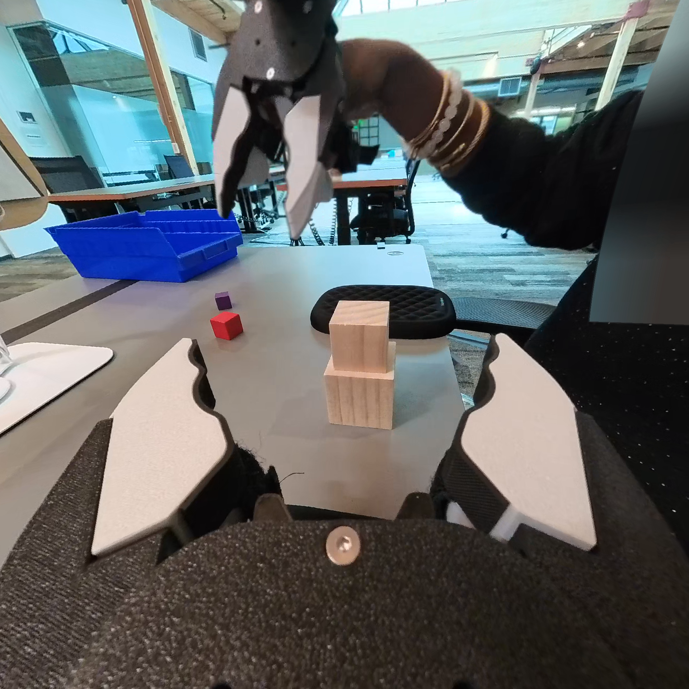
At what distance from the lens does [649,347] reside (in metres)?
0.19

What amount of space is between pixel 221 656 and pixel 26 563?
42mm

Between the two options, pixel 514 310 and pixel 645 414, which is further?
pixel 514 310

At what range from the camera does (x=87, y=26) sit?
3861 millimetres

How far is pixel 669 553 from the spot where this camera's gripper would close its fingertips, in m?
0.12

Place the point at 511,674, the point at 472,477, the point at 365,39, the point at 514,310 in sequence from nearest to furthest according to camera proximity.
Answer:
the point at 511,674 < the point at 472,477 < the point at 365,39 < the point at 514,310

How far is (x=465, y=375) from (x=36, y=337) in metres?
1.37

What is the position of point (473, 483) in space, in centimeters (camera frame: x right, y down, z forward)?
(2.9, 3.2, 6.6)

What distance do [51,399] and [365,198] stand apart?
7.682 ft

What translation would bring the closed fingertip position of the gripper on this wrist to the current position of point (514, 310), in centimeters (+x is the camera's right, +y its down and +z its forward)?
(27.4, -4.5, 32.0)

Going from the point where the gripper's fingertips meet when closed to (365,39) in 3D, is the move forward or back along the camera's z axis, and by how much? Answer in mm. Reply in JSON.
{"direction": "forward", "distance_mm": 79}

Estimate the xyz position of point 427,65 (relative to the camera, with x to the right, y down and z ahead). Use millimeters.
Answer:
(71, -239, 247)

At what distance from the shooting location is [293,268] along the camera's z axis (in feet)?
1.94

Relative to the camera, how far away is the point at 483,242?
10.302 ft

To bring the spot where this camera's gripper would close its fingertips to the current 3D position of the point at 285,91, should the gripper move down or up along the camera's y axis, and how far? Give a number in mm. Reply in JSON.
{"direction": "up", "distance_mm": 172}

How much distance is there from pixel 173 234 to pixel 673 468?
2.926ft

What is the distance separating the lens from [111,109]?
4.35 meters

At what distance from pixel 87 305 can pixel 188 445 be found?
1.878ft

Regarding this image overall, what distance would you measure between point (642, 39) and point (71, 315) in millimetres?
8668

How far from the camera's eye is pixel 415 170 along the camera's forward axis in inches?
77.64

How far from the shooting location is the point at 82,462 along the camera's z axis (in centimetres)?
6.9

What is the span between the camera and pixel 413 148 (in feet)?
0.96

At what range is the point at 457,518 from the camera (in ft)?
0.54

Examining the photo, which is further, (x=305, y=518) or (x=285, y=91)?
(x=285, y=91)

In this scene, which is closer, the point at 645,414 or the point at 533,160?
the point at 645,414

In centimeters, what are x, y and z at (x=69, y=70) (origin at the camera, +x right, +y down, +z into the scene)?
(-364.6, -363.1, 382.6)

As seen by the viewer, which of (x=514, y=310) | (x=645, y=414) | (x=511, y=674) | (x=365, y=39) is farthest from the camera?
(x=514, y=310)
